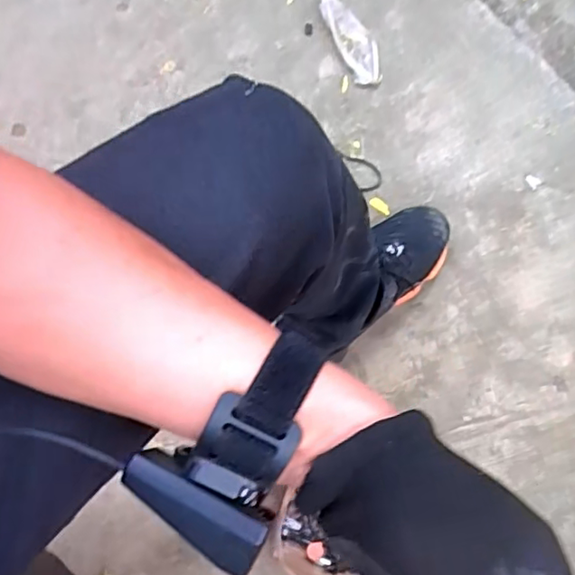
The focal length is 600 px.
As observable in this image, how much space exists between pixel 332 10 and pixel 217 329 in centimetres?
83.0

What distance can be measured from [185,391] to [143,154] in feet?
0.457

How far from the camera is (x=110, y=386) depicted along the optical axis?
0.775 ft

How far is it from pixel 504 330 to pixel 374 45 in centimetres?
45.8

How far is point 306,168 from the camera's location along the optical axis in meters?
0.330

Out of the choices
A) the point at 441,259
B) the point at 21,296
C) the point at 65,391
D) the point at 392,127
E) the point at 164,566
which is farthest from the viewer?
the point at 392,127

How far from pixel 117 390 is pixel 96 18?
0.869 meters

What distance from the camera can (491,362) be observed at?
0.761m

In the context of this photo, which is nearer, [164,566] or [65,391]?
[65,391]

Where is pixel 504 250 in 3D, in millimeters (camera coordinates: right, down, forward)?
(291, -47, 806)

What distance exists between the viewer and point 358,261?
53.9 cm

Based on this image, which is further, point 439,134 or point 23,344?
point 439,134

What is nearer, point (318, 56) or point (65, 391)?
point (65, 391)

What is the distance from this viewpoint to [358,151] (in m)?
0.869

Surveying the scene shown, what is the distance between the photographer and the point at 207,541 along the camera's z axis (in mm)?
252

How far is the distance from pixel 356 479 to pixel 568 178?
2.471 feet

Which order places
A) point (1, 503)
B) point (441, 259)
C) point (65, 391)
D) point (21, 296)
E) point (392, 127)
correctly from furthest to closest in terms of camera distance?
point (392, 127), point (441, 259), point (1, 503), point (65, 391), point (21, 296)

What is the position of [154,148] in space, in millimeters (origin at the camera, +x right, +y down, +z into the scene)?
(-68, -70, 315)

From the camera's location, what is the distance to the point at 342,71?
91.3cm

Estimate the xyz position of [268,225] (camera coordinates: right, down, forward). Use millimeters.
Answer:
(-9, -31, 308)

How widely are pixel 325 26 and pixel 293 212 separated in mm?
712

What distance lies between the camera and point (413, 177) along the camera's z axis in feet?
2.752

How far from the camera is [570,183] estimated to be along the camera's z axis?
0.838 meters
